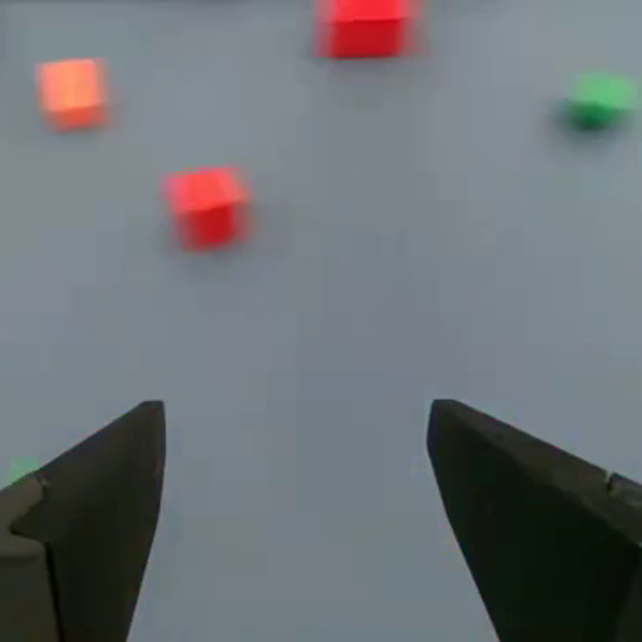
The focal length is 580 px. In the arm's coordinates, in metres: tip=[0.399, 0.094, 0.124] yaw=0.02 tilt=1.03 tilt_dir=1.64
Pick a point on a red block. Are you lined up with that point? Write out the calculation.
Red block: pixel (205, 189)
Going straight down, the gripper lands at: (298, 591)
Error right in the picture ≈ -0.036 m
Error up in the picture ≈ 0.182 m
Picture right, in the arm's axes = (cos(yaw), sin(yaw)) = (cos(0.02), sin(0.02)) = (1.000, 0.020)
Picture up, in the arm's axes = (-sin(yaw), cos(yaw)) = (-0.020, 1.000)
Move = error right * picture right + error up * picture up = -0.036 * (1.000, 0.020) + 0.182 * (-0.020, 1.000) = (-0.040, 0.181) m
Goal = tip + move = (0.399, 0.094) + (-0.040, 0.181) = (0.359, 0.275) m
Length of the move = sqrt((-0.040)^2 + 0.181^2) = 0.185 m
Lined up (within 0.02 m)? 0.185 >= 0.02, so no
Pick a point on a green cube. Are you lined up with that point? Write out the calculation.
Green cube: pixel (605, 97)
Going straight down, the gripper lands at: (298, 591)
Error right in the picture ≈ 0.199 m
Error up in the picture ≈ 0.267 m
Picture right, in the arm's axes = (cos(yaw), sin(yaw)) = (cos(0.02), sin(0.02)) = (1.000, 0.020)
Picture up, in the arm's axes = (-sin(yaw), cos(yaw)) = (-0.020, 1.000)
Move = error right * picture right + error up * picture up = 0.199 * (1.000, 0.020) + 0.267 * (-0.020, 1.000) = (0.194, 0.271) m
Goal = tip + move = (0.399, 0.094) + (0.194, 0.271) = (0.593, 0.365) m
Length of the move = sqrt(0.194^2 + 0.271^2) = 0.333 m
Lined up (within 0.02 m)? 0.333 >= 0.02, so no
